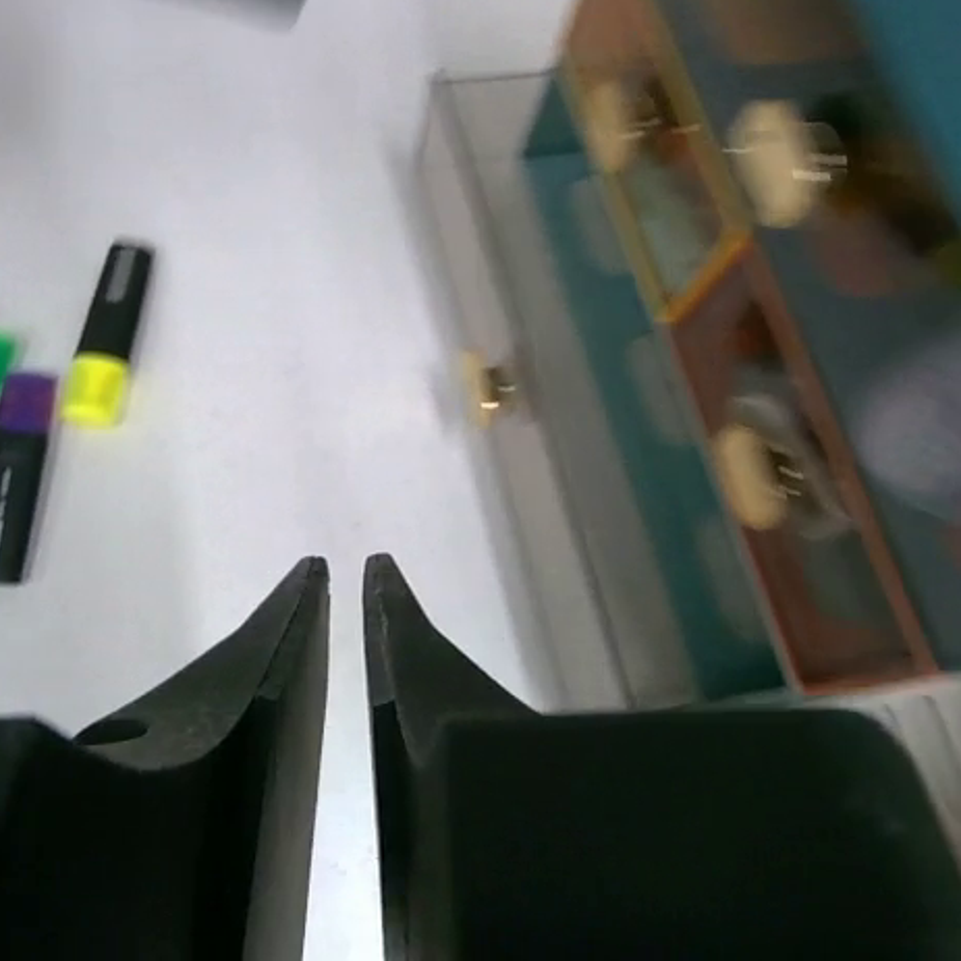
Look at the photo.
Input: If you covered the left half of this photo with your hand, would most of the purple-capped highlighter located at (19, 443) still be visible?
Output: no
Input: To slide the yellow highlighter located at (96, 385) toward the centre of the photo, which side of it should you push on, left or right?
Output: left
